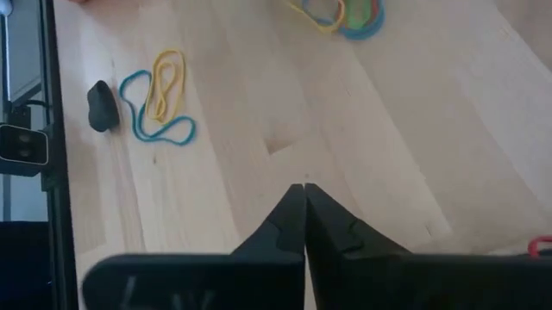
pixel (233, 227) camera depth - 22.6 centimetres
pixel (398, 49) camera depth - 20.8 centimetres
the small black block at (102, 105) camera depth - 29.5 centimetres
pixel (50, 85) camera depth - 36.2 centimetres
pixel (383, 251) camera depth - 5.8 centimetres
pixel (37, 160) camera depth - 30.1 centimetres
